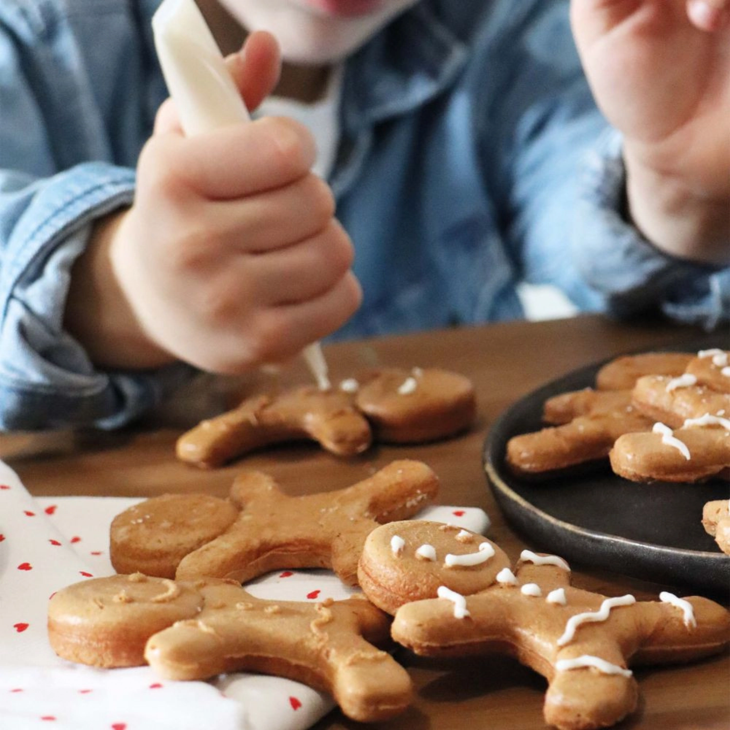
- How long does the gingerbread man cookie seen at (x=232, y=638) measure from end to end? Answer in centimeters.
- about 11.0 cm
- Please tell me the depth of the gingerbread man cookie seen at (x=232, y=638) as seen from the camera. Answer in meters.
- about 0.440 m
